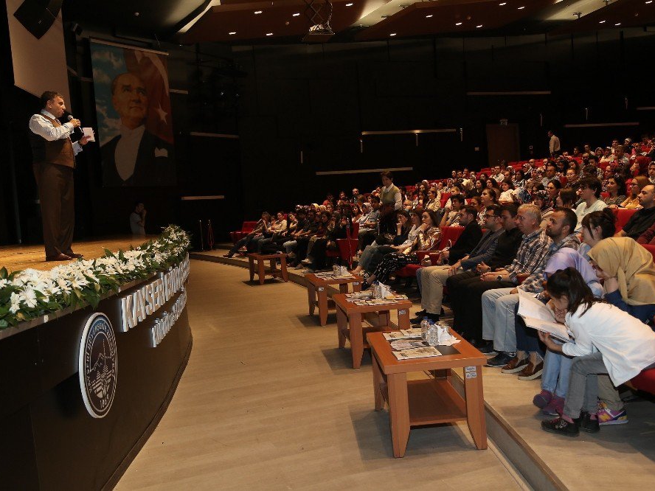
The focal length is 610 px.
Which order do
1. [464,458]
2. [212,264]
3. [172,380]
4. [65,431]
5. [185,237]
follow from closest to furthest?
[65,431] < [464,458] < [172,380] < [185,237] < [212,264]

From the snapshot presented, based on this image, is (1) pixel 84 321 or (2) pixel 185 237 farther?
(2) pixel 185 237

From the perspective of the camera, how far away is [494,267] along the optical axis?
5278 mm

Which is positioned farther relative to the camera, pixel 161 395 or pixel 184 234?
pixel 184 234

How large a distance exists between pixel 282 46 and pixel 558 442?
15.1 metres

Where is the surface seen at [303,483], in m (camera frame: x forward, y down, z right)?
(2.90, 1.13, -0.11)

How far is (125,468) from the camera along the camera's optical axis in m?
3.16

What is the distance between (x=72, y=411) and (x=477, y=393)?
1.91 meters

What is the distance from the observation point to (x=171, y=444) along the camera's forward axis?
353 cm

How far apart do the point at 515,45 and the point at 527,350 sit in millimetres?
16031

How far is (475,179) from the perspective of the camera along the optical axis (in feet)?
37.9

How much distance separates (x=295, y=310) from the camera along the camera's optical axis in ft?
24.7

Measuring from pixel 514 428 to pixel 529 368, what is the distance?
0.94 m

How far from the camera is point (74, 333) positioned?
2.60 m

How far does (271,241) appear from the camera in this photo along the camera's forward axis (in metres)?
12.0

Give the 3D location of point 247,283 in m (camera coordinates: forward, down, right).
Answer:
(10.29, 0.64, -1.34)

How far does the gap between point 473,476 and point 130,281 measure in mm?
2096

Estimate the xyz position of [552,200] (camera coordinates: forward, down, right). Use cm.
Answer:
(742, -54, 274)

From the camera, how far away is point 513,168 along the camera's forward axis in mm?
12621

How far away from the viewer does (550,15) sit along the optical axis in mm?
16468

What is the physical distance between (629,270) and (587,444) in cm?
109

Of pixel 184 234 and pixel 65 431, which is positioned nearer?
pixel 65 431

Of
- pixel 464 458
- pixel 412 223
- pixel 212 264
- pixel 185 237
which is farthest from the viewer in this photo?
pixel 212 264
